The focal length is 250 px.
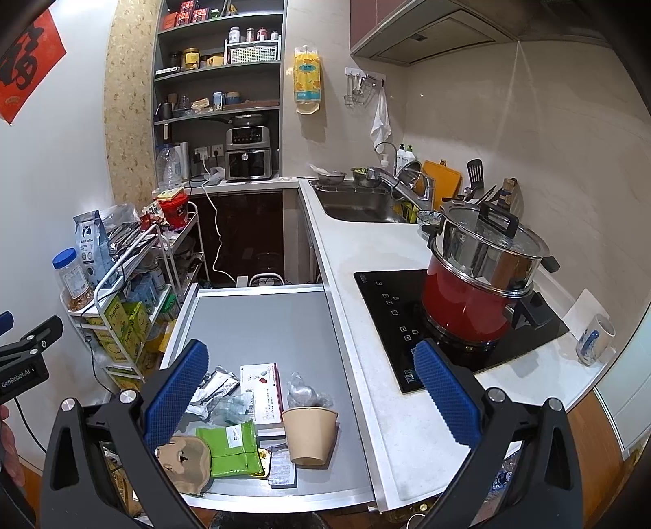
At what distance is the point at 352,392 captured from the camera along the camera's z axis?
0.331m

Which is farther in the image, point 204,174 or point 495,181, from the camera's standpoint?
point 204,174

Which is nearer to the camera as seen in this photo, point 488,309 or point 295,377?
point 488,309

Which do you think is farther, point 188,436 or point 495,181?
point 495,181

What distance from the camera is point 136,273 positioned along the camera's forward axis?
2.612 feet

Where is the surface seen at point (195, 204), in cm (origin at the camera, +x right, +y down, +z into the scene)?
(-69.1, -41.1, 130.7)

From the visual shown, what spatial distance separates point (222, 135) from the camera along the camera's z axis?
136.7 cm

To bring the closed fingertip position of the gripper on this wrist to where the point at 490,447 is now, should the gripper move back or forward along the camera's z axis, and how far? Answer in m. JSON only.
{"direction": "back", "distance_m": 0.085}

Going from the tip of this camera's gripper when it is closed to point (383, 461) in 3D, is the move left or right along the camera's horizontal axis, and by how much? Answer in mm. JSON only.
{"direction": "right", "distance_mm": 77}

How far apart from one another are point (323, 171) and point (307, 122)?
0.310 metres

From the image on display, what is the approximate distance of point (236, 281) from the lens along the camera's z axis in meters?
1.663

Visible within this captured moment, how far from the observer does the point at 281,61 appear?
984mm

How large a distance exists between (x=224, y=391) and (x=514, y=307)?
509 millimetres

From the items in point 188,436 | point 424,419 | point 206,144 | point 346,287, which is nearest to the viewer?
point 424,419

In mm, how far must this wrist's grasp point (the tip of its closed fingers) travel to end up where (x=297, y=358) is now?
389

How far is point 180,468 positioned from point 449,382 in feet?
1.213

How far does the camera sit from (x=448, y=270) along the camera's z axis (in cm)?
34.0

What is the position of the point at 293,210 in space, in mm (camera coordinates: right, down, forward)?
(-125, -391, 1489)

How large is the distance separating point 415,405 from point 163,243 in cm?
108.4

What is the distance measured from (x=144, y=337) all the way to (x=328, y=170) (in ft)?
3.890

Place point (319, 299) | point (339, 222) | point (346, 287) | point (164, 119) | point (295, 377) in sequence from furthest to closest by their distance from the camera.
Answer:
point (164, 119) → point (339, 222) → point (319, 299) → point (346, 287) → point (295, 377)

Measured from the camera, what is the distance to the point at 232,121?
1178 millimetres

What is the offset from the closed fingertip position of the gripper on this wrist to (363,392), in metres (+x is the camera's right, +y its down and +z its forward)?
(0.064, 0.119, 0.173)

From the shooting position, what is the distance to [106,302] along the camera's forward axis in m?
0.548

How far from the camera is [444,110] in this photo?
33.44 inches

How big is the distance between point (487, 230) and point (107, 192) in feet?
3.973

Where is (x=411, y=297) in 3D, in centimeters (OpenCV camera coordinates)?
(19.2, 4.4, 46.9)
